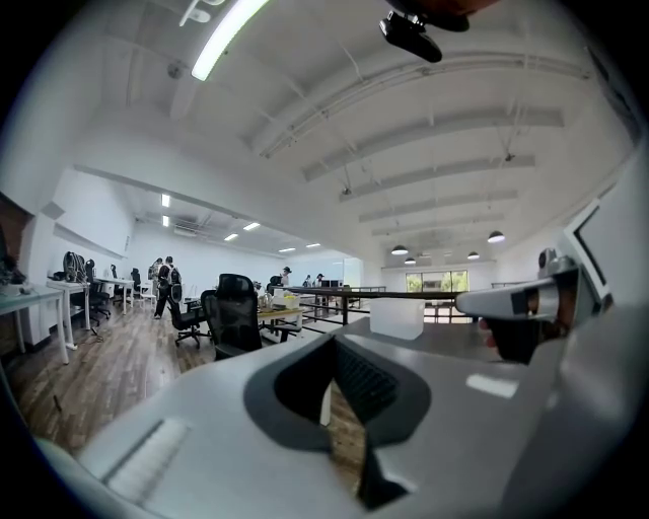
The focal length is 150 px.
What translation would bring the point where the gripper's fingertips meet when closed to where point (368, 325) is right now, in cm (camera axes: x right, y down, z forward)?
(31.7, 50.8, 107.7)

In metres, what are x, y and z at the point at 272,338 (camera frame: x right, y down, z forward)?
(-1.009, 1.403, 2.412)

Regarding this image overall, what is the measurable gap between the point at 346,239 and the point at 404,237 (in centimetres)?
320.0

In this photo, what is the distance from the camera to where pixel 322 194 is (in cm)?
401.4

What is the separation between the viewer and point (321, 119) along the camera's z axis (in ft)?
5.686

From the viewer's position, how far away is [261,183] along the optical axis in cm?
246.5

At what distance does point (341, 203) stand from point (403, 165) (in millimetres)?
2108

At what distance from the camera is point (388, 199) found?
4.376m

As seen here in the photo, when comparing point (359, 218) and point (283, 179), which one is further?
point (359, 218)

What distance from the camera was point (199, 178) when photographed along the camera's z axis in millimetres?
1607

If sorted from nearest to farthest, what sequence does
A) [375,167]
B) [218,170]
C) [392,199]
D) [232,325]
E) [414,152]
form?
1. [232,325]
2. [218,170]
3. [414,152]
4. [375,167]
5. [392,199]

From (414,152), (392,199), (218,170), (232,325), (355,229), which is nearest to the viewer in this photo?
(232,325)

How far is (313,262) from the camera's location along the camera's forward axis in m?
6.153

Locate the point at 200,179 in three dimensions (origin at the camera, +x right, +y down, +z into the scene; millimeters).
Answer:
(-1825, -1117, 1621)

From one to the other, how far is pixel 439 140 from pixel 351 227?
12.031 feet

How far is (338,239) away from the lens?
14.793 ft

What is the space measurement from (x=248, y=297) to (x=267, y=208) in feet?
6.305

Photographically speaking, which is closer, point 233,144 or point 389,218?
point 233,144

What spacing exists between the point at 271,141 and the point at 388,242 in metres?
5.990

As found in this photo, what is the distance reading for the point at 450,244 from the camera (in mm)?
5815

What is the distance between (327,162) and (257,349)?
11.296 ft

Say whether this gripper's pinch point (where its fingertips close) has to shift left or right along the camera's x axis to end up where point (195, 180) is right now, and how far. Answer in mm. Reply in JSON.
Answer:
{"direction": "left", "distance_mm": 1873}

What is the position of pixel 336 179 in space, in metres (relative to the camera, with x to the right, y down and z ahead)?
(0.170, -2.036, 3.658)

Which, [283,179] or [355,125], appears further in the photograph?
[283,179]

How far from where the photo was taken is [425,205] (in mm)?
4307

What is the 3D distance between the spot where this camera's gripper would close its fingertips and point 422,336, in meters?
1.070

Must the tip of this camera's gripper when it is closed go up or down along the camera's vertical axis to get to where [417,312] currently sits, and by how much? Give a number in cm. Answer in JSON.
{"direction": "down", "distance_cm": 28.2}
